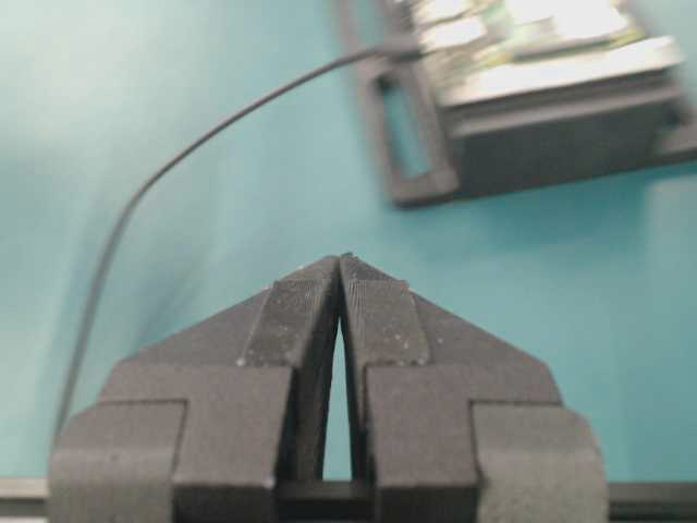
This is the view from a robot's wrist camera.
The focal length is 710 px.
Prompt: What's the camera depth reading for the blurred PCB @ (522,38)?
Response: 314 mm.

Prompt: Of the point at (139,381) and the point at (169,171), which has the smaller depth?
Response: The point at (139,381).

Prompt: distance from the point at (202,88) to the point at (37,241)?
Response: 141 mm.

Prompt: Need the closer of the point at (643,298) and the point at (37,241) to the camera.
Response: The point at (643,298).

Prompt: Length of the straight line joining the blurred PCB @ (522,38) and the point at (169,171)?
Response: 211 mm.

